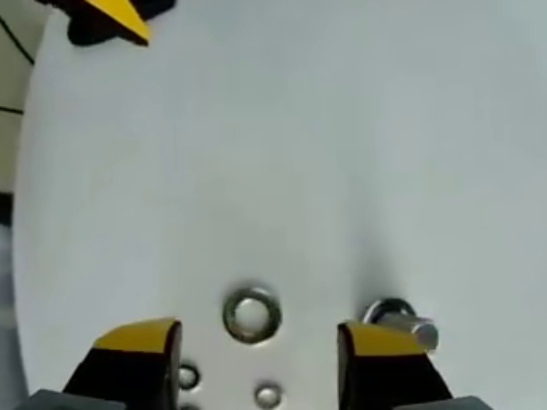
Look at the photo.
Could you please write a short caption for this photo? Gripper above small metal hardware
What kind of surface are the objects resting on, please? A smooth, whitish surface
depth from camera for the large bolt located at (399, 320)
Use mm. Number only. 158
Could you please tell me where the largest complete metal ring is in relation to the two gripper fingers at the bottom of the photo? In the image, it appears between the two gripper fingers, slightly above their tips.
